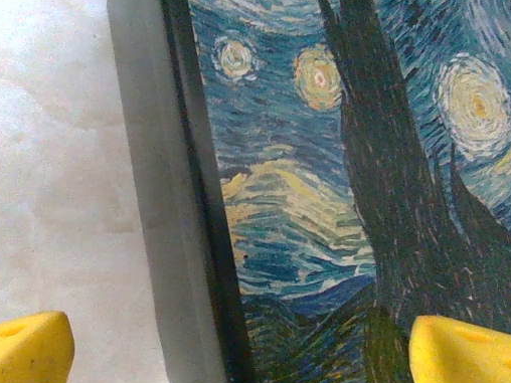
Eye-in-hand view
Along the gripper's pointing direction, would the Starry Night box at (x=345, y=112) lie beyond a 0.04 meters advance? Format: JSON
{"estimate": false}
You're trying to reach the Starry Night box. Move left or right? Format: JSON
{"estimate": "right"}
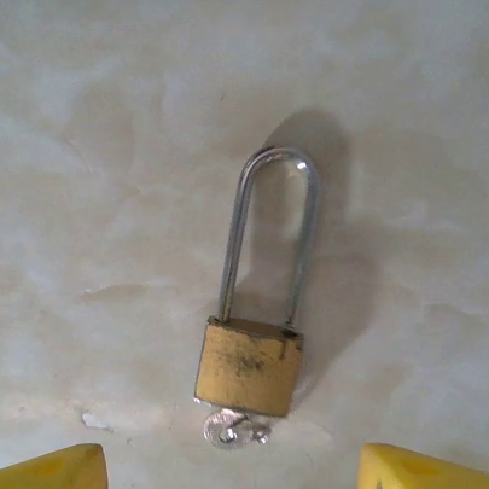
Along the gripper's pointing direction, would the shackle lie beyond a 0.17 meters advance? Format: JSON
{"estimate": false}
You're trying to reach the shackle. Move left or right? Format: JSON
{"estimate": "right"}
